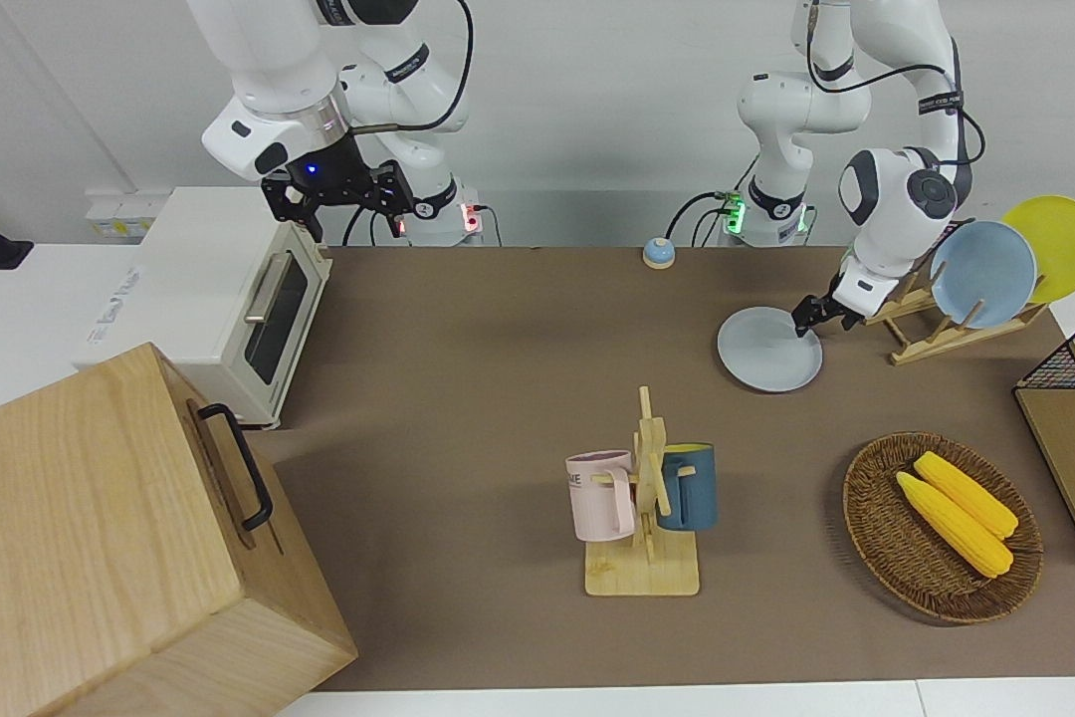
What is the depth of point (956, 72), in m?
0.85
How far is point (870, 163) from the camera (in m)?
0.85
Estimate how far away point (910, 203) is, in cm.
78.3
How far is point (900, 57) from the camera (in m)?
0.85
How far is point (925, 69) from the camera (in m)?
0.85
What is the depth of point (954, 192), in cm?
79.0
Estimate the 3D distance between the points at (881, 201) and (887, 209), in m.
0.02
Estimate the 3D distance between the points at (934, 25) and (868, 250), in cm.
30.7
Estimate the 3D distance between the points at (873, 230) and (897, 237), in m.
0.04
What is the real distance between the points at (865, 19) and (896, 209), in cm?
27.2
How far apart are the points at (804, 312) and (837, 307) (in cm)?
5.3
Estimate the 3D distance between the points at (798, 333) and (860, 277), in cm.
19.1
